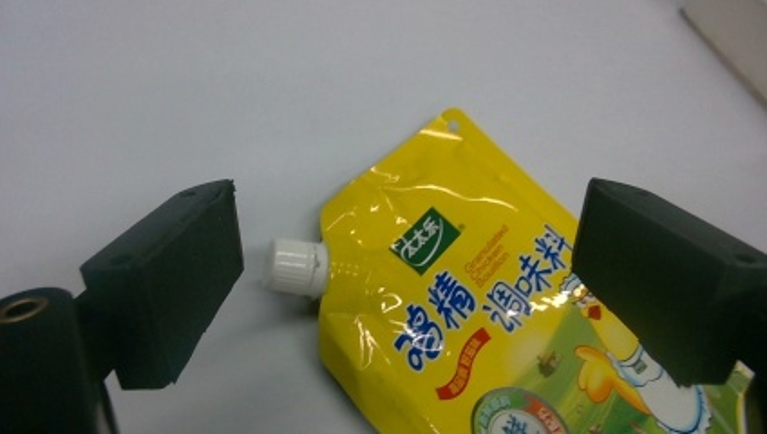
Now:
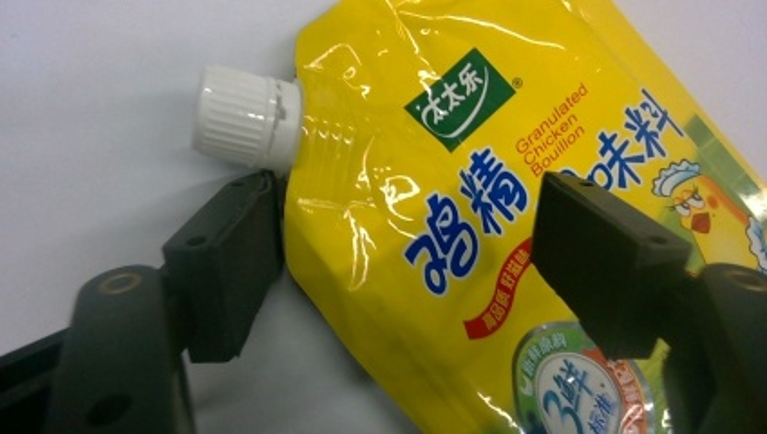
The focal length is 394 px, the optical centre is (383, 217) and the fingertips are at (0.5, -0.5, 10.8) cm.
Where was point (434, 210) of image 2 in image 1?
[411, 315]
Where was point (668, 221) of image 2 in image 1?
[572, 312]
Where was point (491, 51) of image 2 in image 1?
[443, 207]
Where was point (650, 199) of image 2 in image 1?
[558, 298]
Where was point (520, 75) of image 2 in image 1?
[463, 221]
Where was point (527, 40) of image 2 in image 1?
[465, 199]
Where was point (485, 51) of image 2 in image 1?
[439, 208]
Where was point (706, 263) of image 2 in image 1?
[602, 341]
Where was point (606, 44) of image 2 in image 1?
[519, 196]
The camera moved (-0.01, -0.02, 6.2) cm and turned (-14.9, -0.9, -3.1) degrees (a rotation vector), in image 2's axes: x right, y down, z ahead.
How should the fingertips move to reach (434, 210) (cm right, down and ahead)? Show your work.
Match in image 1: (411, 315)
Lens distortion: small
With the camera's turn undone = (411, 315) rotated by (14.9, 0.9, 3.1) degrees = (414, 212)
Disparity in x = 414 - 434 = -20 px
Pixels from centre = 414 - 383 = 31 px
Depth = (focal length * move right - pixels from centre * move ahead) / disparity = (394 * (-0.01) - 31 * 6.2) / (-20) = (-3.94 - 192.2) / (-20) = -196.14 / (-20) = 9.8 cm
Right of the camera = (x - centre x) * depth / focal length = (434 - 383) * 9.8 / 394 = 1.3 cm
Down from the camera = (y - centre y) * depth / focal length = (210 - 217) * 9.8 / 394 = -0.2 cm
From the fingertips = (right, down, depth) - fingertips = (1.3, -0.2, 9.8) - (0.5, -0.5, 10.8) = (0.8, 0.3, -1.0) cm
Between the fingers? yes
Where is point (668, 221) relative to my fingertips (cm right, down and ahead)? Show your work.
Match in image 1: (572, 312)
Lens distortion: small
With the camera's turn undone = (572, 312) rotated by (14.9, 0.9, 3.1) degrees = (571, 218)
Disparity in x = 571 - 668 = -97 px
Pixels from centre = 571 - 383 = 188 px
Depth = (focal length * move right - pixels from centre * move ahead) / disparity = (394 * (-0.01) - 188 * 6.2) / (-97) = (-3.94 - 1165.6) / (-97) = -1169.54 / (-97) = 12.1 cm
Right of the camera = (x - centre x) * depth / focal length = (668 - 383) * 12.1 / 394 = 8.8 cm
Down from the camera = (y - centre y) * depth / focal length = (221 - 217) * 12.1 / 394 = 0.1 cm
From the fingertips = (right, down, depth) - fingertips = (8.8, 0.1, 12.1) - (0.5, -0.5, 10.8) = (8.3, 0.6, 1.3) cm
Between the fingers? no
